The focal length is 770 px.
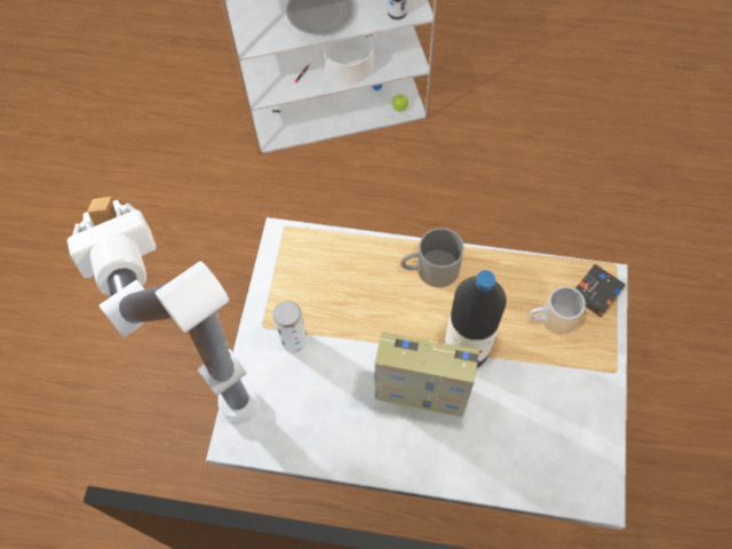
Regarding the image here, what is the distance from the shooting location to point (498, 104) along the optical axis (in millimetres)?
2871

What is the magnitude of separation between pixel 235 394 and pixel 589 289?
2.352 feet

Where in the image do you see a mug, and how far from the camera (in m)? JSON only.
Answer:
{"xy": [564, 305], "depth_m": 1.528}

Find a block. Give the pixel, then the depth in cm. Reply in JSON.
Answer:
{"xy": [102, 211], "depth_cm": 124.5}

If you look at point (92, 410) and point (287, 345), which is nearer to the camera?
point (287, 345)

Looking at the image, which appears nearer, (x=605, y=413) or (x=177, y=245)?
(x=605, y=413)

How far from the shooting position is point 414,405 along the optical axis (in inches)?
56.44

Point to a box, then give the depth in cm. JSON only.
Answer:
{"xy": [599, 289], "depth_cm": 151.8}

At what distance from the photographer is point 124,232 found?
1.17 metres

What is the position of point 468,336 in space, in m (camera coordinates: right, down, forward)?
(0.177, 0.108, 1.330)

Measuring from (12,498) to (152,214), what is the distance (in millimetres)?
1010

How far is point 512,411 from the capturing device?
144.0 cm

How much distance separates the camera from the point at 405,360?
1.27 meters

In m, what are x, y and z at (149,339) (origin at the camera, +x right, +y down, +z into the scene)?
(-0.699, 0.208, 2.474)

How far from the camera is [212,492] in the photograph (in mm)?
2255

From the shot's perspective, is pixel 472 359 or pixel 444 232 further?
pixel 444 232

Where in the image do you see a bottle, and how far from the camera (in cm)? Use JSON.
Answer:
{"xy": [476, 313], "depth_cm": 125.8}

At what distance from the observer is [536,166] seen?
2.75 m

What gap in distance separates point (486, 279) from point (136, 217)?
21.88 inches

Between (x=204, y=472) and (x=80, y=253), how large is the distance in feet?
4.21

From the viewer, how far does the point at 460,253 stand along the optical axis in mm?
1530
